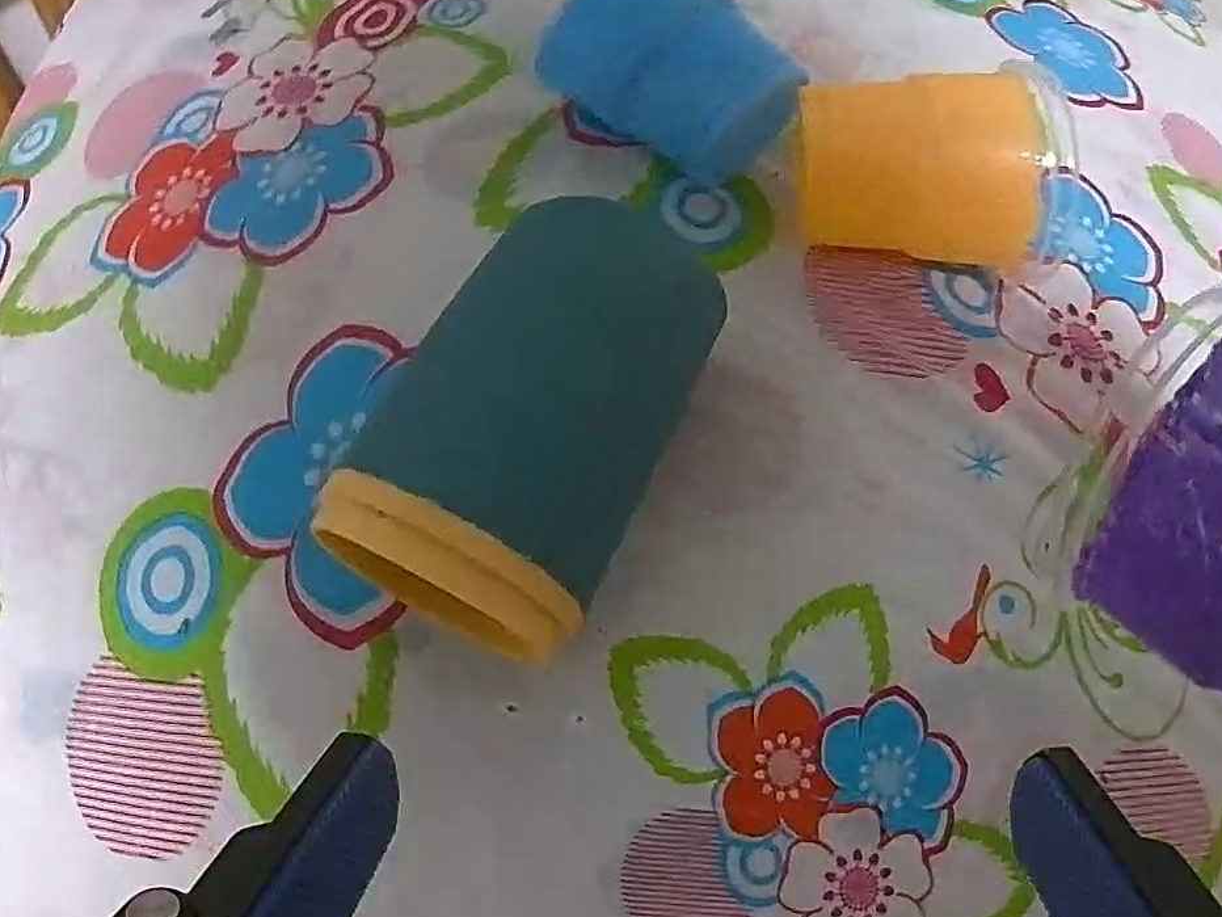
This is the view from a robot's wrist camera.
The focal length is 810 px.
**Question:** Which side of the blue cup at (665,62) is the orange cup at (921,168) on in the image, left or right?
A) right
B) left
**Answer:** A)

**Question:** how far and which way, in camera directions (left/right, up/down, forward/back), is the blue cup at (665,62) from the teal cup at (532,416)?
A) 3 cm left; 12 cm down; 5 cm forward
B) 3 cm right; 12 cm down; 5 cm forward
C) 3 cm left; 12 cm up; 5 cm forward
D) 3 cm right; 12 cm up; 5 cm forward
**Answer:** D)

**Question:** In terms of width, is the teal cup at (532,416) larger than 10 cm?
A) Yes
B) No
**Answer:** B)

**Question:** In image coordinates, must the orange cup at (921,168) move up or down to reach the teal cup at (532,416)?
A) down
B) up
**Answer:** A)

